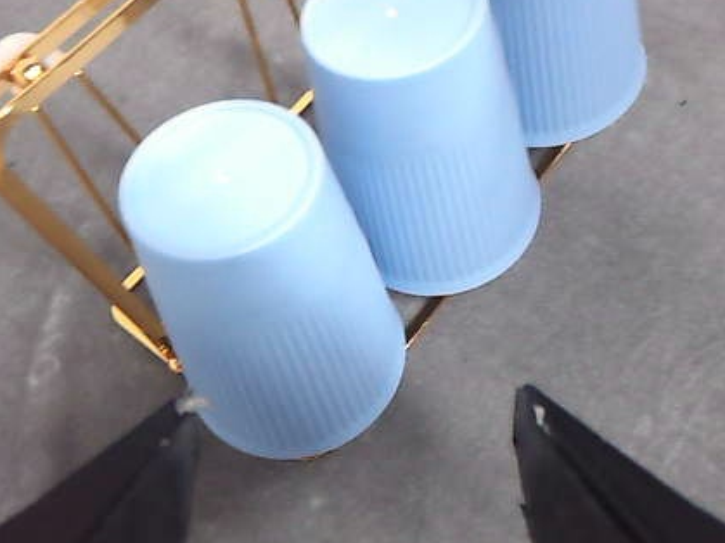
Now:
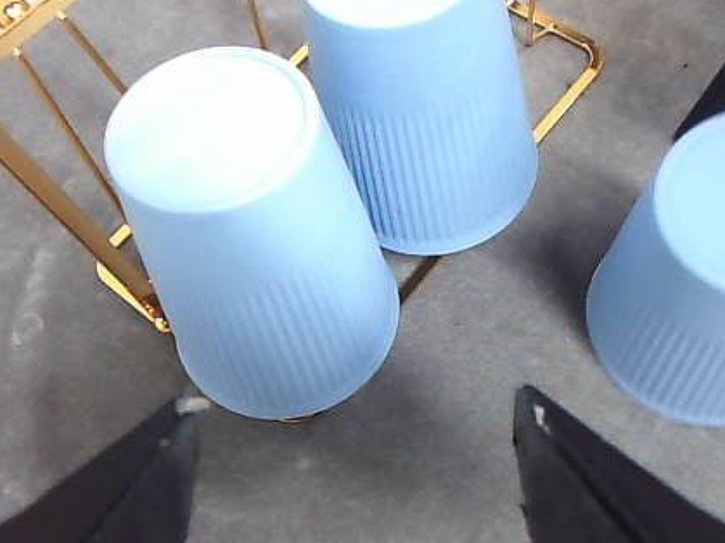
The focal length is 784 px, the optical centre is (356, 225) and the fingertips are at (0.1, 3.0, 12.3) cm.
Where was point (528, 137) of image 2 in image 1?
[529, 178]
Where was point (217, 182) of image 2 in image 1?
[227, 228]
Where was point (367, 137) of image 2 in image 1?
[371, 183]
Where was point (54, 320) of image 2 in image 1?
[70, 362]
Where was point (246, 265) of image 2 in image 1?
[255, 307]
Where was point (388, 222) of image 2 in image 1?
[393, 264]
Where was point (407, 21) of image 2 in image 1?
[407, 73]
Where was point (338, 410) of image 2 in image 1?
[349, 449]
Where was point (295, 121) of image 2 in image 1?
[301, 170]
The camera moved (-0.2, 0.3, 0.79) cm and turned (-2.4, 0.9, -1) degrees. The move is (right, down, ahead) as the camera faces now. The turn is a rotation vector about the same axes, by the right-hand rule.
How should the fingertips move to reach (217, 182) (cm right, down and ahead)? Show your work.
In image 1: (227, 228)
Lens distortion: small, but the shift is too small to rely on once the turn is undone
Depth ≈ 19.5 cm
Right of the camera = (x − centre x) × depth / focal length = (217 − 356) × 19.5 / 784 = -3.5 cm
Down from the camera = (y − centre y) × depth / focal length = (182 − 225) × 19.5 / 784 = -1.1 cm
Offset = (right, down, depth) − fingertips = (-3.5, -1.1, 19.5) − (0.1, 3.0, 12.3) = (-3.6, -4.1, 7.2) cm
Would the fingertips close on that exact spot? no
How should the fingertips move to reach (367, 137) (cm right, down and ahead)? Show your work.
In image 1: (371, 183)
Lens distortion: small, but the shift is too small to rely on once the turn is undone
Depth ≈ 24.5 cm
Right of the camera = (x − centre x) × depth / focal length = (367 − 356) × 24.5 / 784 = 0.3 cm
Down from the camera = (y − centre y) × depth / focal length = (137 − 225) × 24.5 / 784 = -2.8 cm
Offset = (right, down, depth) − fingertips = (0.3, -2.8, 24.5) − (0.1, 3.0, 12.3) = (0.2, -5.8, 12.2) cm
Would the fingertips close on that exact spot? no
